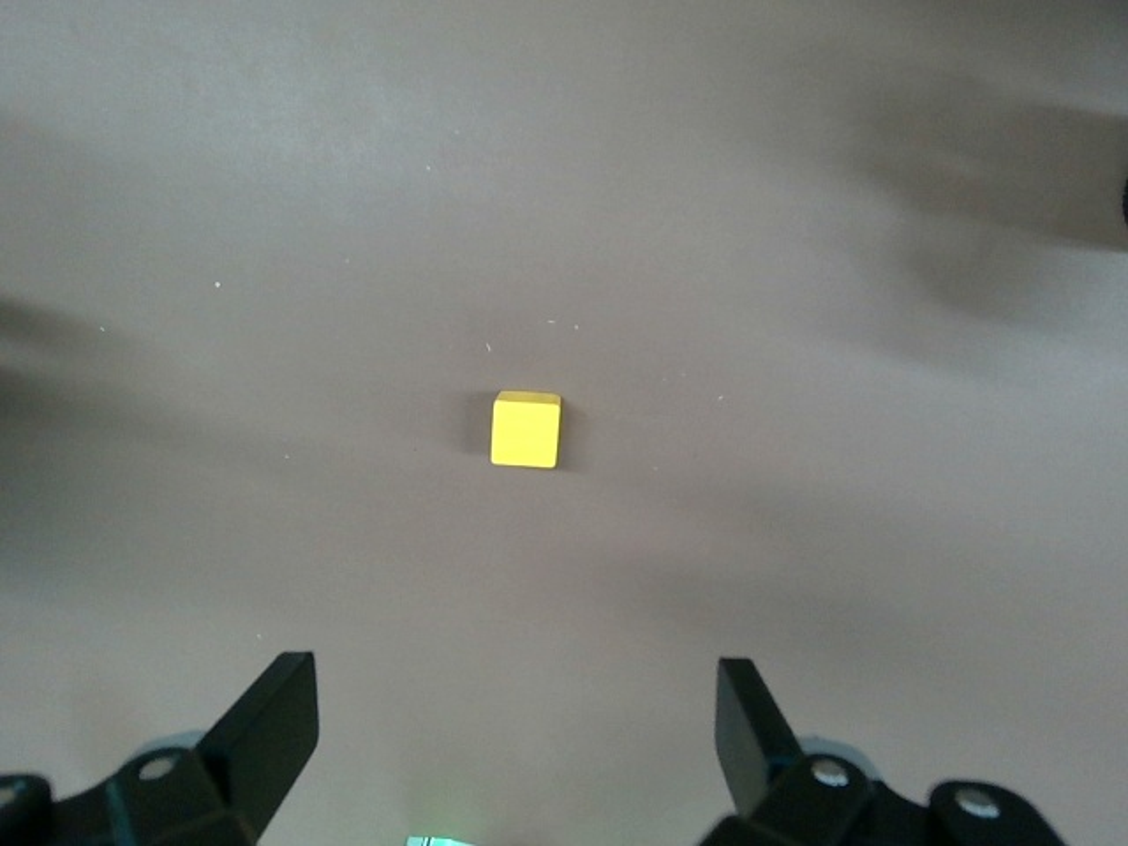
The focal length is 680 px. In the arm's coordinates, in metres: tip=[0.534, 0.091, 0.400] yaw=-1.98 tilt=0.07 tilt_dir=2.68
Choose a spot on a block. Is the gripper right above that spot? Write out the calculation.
Block: at (526, 415)
Spot straight below the gripper: (550, 416)
Offset right in the picture ≈ -0.018 m
Offset up in the picture ≈ 0.002 m
Picture right, in the arm's axes = (cos(yaw), sin(yaw)) = (cos(-1.98), sin(-1.98)) = (-0.398, -0.917)
Picture up, in the arm's axes = (-sin(yaw), cos(yaw)) = (0.917, -0.398)
Move = offset right · picture right + offset up · picture up = -0.018 · (-0.398, -0.917) + 0.002 · (0.917, -0.398) = (0.009, 0.016) m
Goal = tip + move = (0.534, 0.091) + (0.009, 0.016) = (0.543, 0.107) m
Distance to move = √(0.009² + 0.016²) = 0.018 m
Lined up (within 0.02 m)? 0.018 < 0.02, so yes
